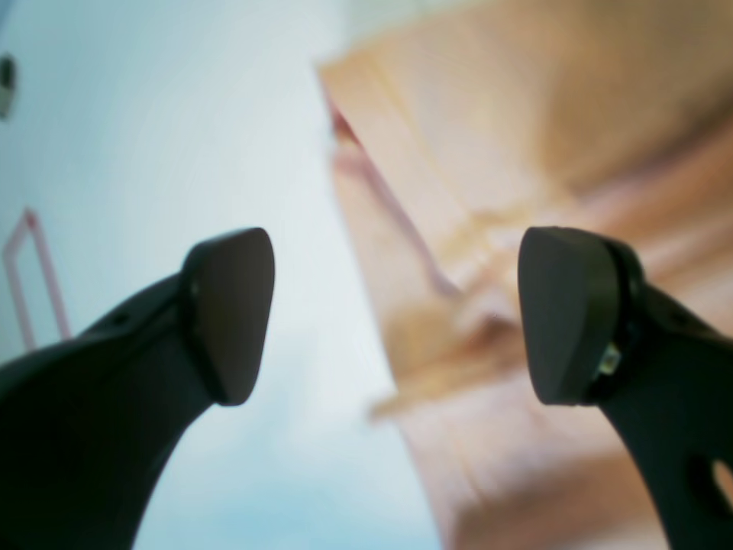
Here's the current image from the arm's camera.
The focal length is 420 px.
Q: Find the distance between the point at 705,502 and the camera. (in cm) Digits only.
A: 5.8
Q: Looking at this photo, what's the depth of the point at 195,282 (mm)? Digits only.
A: 79
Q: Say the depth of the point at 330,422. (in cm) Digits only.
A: 22.3
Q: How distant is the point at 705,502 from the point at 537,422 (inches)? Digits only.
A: 4.0
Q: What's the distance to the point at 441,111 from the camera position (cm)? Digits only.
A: 17.7
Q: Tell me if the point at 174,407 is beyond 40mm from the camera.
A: yes
